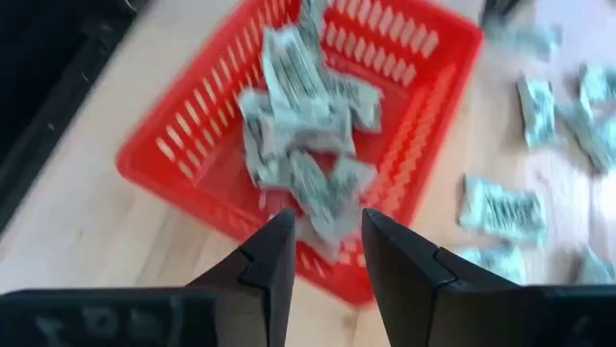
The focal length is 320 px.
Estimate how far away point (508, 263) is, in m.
0.17
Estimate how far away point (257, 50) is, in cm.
17.2
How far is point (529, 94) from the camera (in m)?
0.21
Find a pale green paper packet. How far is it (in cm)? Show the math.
Position in the image: (503, 212)
Edges: (463, 202), (545, 223)
Apparent size = √((545 - 463)² + (223 - 202)²) = 85 px
Physical size ≈ 5.1 cm
Distance = focal length × physical size / apparent size = 320 × 5.1 / 85 = 19.2 cm
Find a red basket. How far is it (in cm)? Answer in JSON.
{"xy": [398, 42], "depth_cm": 18.4}
